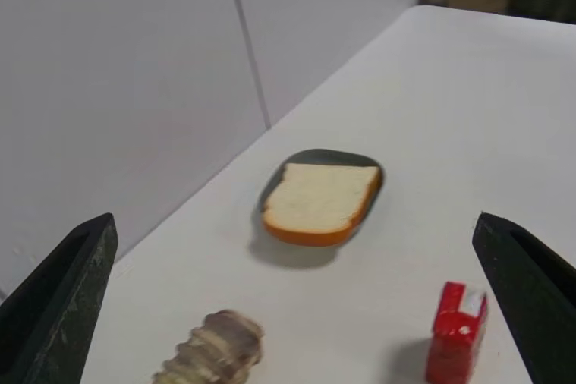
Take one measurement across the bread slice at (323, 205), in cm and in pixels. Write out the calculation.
Actual size ≈ 10.9 cm
Edges: (265, 203), (367, 207)
Apparent size = √((367 - 265)² + (207 - 203)²) = 102 px
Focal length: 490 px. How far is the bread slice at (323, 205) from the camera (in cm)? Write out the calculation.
Distance = focal length × actual size / apparent size = 490 × 10.9 / 102 = 52.4 cm
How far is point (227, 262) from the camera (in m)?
0.56
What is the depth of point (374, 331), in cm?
45.9
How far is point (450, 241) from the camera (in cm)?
50.6
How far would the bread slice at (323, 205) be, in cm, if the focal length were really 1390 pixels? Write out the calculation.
Distance = focal length × actual size / apparent size = 1390 × 10.9 / 102 = 148.5 cm
